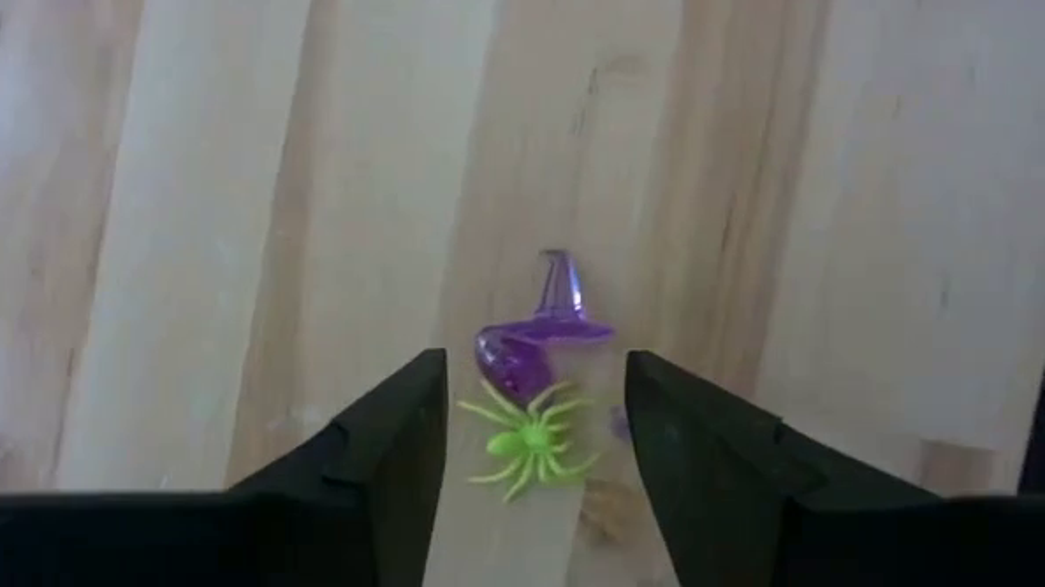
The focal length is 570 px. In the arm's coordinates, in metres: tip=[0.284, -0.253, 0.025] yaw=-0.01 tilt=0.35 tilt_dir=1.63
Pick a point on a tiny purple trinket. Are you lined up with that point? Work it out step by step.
Tiny purple trinket: at (511, 343)
Spot straight below the gripper: (532, 355)
Offset right in the image ≈ -0.005 m
Offset up in the image ≈ 0.003 m
Image right, in the arm's axes = (cos(yaw), sin(yaw)) = (cos(-0.01), sin(-0.01)) = (1.000, -0.010)
Image up, in the arm's axes = (-sin(yaw), cos(yaw)) = (0.010, 1.000)
Move = offset right × image right + offset up × image up = -0.005 × (1.000, -0.010) + 0.003 × (0.010, 1.000) = (-0.005, 0.003) m
New position = tip + move = (0.284, -0.253) + (-0.005, 0.003) = (0.279, -0.250) m
Length of the move = √((-0.005)² + 0.003²) = 0.006 m
Lined up (within 0.02 m)? 0.006 < 0.02, so yes
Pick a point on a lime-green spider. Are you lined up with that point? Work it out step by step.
Lime-green spider: at (530, 443)
Spot straight below the gripper: (532, 355)
Offset right in the image ≈ 0.000 m
Offset up in the image ≈ -0.022 m
Image right, in the arm's axes = (cos(yaw), sin(yaw)) = (cos(-0.01), sin(-0.01)) = (1.000, -0.010)
Image up, in the arm's axes = (-sin(yaw), cos(yaw)) = (0.010, 1.000)
Move = offset right × image right + offset up × image up = 0.000 × (1.000, -0.010) + (-0.022) × (0.010, 1.000) = (0.000, -0.022) m
New position = tip + move = (0.284, -0.253) + (0.000, -0.022) = (0.284, -0.275) m
Length of the move = √(0.000² + (-0.022)²) = 0.022 m
Lined up (within 0.02 m)? 0.022 ≥ 0.02, so no
